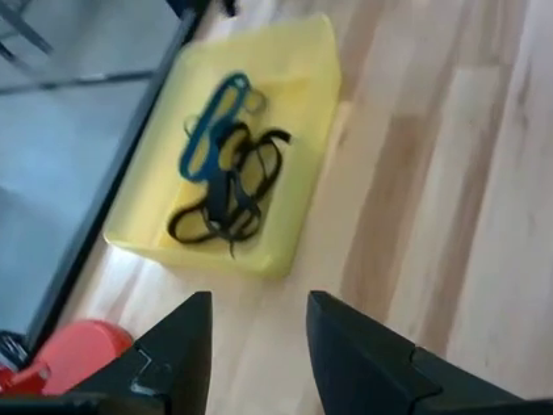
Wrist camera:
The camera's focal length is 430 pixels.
Q1. fingertips to the shallow translucent yellow plastic bin at pixel (285, 53) under 300 mm? Reply YES or NO.
A1. NO.

